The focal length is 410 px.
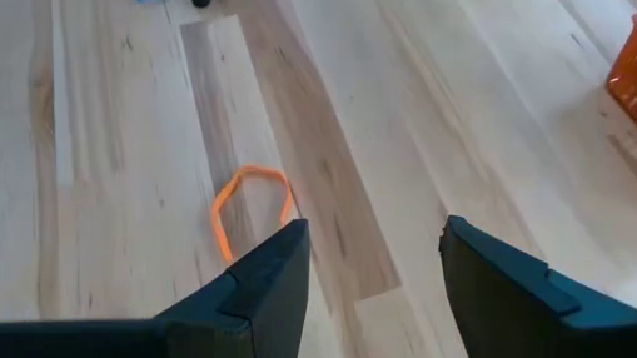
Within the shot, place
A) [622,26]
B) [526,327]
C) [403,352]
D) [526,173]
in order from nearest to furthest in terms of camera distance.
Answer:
[526,327], [403,352], [526,173], [622,26]

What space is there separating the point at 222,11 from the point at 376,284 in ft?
0.763

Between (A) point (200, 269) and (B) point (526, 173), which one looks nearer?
(A) point (200, 269)

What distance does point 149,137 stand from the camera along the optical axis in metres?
0.264

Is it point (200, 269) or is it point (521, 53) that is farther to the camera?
point (521, 53)

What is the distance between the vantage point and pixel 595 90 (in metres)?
0.289

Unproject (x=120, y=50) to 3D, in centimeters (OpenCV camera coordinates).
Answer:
(-14.1, -9.2, 29.4)

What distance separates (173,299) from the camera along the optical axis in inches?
8.73

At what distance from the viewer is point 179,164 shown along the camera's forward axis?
0.256m

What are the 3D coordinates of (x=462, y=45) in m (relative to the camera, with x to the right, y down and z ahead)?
(0.112, -0.103, 0.304)

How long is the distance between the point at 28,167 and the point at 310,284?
18.5 centimetres

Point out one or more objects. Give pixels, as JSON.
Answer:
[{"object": "orange band", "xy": [253, 209]}]

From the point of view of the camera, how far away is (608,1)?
0.330 meters

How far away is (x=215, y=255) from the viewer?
0.232m

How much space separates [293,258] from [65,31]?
308 mm

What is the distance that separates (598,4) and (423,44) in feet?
0.557

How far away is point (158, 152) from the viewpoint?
10.20 inches

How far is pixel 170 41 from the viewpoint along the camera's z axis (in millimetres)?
298
